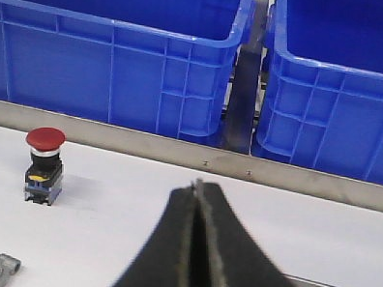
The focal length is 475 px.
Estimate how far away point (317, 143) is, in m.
0.58
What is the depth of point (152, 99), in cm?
59.5
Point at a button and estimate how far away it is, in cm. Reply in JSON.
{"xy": [44, 161], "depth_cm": 49.4}
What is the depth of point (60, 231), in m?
0.48
